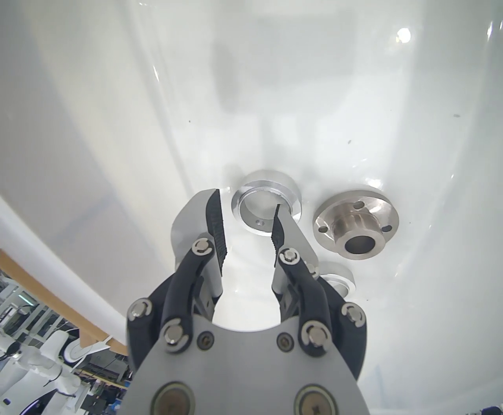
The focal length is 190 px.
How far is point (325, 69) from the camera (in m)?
0.089
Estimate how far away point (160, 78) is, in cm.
10.5
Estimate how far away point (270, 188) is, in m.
0.129
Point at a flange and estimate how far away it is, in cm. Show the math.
Location: (355, 225)
Edge pixels: (325, 200), (385, 245)
Size in pixels = √((385 − 325)² + (245 − 200)²) = 75 px
Real size ≈ 4.6 cm
Depth = focal length × real size ÷ size in pixels = 190 × 4.6 ÷ 75 = 11.7 cm
